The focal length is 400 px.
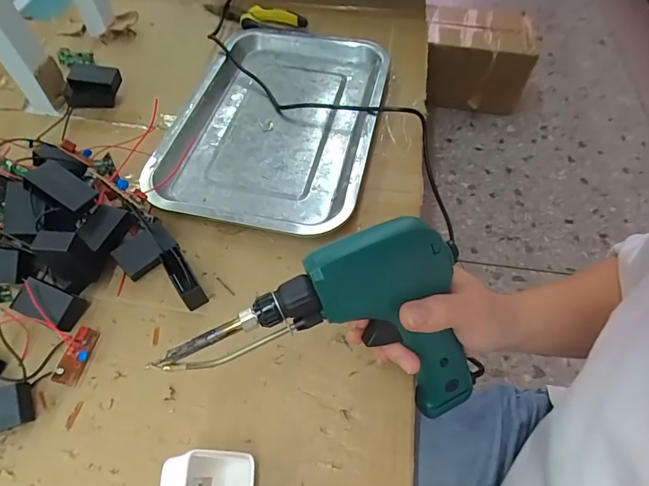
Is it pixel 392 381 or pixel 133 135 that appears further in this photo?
pixel 133 135

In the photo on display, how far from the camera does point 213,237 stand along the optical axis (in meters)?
0.376

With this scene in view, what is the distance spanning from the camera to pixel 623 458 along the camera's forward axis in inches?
7.94

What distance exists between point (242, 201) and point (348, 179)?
0.106 meters

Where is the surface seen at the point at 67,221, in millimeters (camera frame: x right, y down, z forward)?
(-220, -19, 345)

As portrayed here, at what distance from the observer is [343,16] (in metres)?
0.607

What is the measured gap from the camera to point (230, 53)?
0.501 metres

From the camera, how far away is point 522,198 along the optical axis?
144.3cm

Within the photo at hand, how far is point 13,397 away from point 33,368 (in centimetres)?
3.5

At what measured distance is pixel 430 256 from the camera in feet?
0.805

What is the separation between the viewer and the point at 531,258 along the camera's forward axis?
1324mm

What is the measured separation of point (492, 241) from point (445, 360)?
117.4cm

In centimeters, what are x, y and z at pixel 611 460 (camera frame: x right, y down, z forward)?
(14.8, 11.2, 20.6)

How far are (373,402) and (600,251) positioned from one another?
137.8 centimetres

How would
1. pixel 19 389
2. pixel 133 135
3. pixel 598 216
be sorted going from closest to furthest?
pixel 19 389
pixel 133 135
pixel 598 216

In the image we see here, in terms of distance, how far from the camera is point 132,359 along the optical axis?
0.314m

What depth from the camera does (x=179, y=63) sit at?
55.1cm

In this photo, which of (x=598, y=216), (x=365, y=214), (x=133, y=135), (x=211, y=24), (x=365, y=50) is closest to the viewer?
(x=365, y=214)

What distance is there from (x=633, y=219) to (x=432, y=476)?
1.507 meters

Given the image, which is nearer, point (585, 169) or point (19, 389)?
point (19, 389)

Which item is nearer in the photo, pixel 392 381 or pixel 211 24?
pixel 392 381

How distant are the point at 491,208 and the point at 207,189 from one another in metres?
1.243

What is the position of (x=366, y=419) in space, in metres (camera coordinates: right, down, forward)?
(0.030, 0.127, 0.288)
